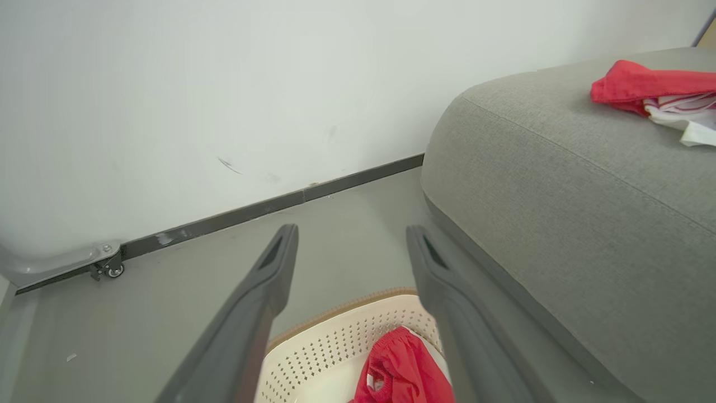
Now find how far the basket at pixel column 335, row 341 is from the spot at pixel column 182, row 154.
498 mm.
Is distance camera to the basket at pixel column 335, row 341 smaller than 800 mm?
Yes.
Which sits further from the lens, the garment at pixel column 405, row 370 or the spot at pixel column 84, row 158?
The spot at pixel column 84, row 158.
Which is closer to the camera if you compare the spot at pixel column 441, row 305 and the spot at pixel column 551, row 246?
The spot at pixel column 441, row 305.
